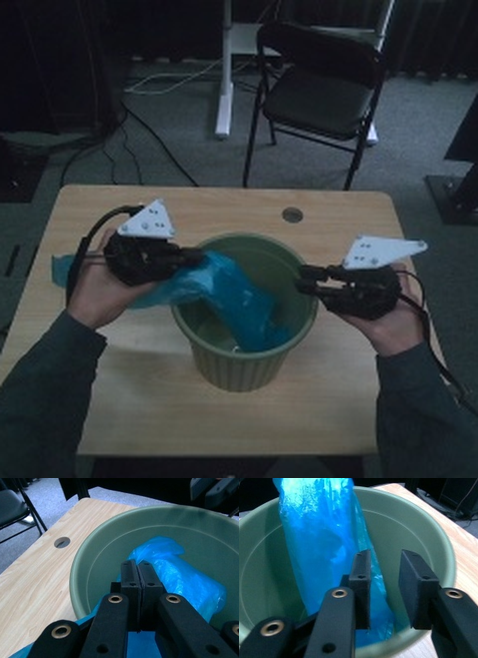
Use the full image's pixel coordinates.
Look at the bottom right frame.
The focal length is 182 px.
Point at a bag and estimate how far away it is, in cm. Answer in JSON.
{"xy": [319, 528], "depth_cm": 16.9}
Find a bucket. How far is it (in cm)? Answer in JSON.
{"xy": [436, 541], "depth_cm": 19.0}
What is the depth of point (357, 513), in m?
0.183
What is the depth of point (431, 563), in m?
0.194
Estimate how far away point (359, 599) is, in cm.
7.5
